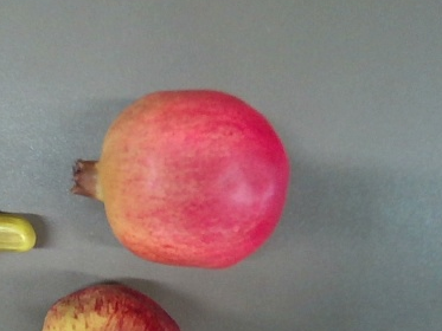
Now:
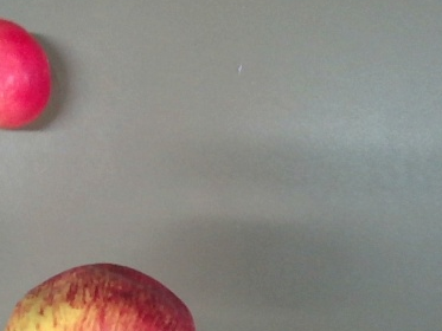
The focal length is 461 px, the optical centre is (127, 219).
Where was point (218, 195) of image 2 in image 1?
out of view
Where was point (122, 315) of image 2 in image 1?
moved
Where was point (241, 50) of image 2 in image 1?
out of view
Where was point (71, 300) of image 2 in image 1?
moved
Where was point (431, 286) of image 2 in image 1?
out of view
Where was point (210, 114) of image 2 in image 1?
out of view
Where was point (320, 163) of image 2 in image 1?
out of view
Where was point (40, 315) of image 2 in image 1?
moved
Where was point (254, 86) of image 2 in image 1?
out of view
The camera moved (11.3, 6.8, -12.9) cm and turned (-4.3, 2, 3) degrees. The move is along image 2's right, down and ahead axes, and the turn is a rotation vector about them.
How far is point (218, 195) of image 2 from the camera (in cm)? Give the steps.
In image 1: out of view, so can't triangulate
Estimated depth: about 36.9 cm
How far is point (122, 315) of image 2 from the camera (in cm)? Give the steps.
In image 1: it moved, so can't triangulate
Estimated depth: about 13.8 cm
